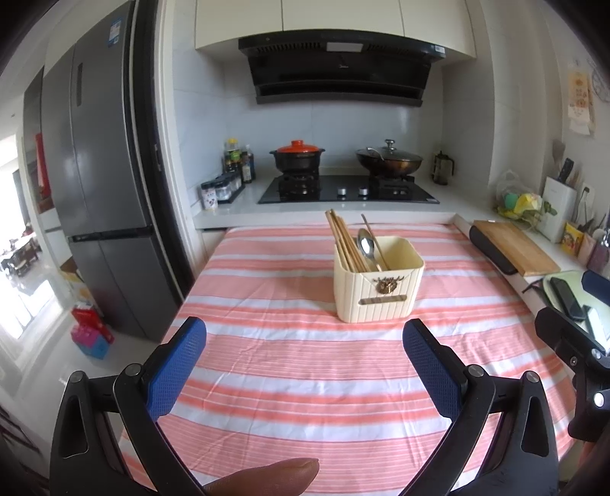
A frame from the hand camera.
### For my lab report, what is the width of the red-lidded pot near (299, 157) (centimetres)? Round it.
Approximately 20 centimetres.

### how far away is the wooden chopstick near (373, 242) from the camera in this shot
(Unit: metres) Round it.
I'd estimate 0.49 metres.

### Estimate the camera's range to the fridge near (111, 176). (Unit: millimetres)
693 millimetres from the camera.

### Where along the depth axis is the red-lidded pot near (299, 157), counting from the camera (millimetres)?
948 millimetres.

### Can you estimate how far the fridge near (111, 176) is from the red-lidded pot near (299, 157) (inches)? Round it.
Estimated: 32 inches.

